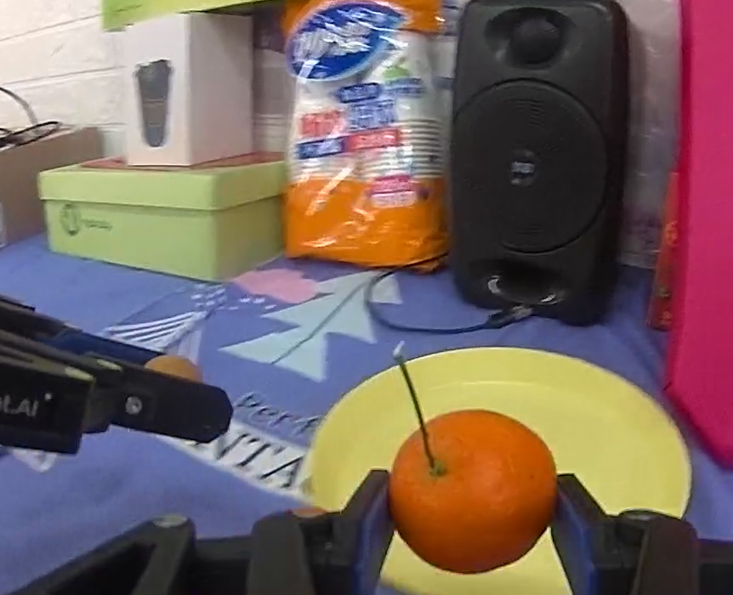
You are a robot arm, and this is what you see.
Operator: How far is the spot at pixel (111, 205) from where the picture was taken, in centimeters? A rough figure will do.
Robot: 59
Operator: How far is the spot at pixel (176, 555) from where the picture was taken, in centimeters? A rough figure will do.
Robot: 8
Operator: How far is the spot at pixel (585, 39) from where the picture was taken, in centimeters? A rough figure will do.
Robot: 37
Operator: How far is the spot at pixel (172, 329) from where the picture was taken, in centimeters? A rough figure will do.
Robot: 48
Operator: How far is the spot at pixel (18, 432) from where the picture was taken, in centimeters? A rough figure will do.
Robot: 11
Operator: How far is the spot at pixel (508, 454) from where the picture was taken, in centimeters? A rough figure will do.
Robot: 12
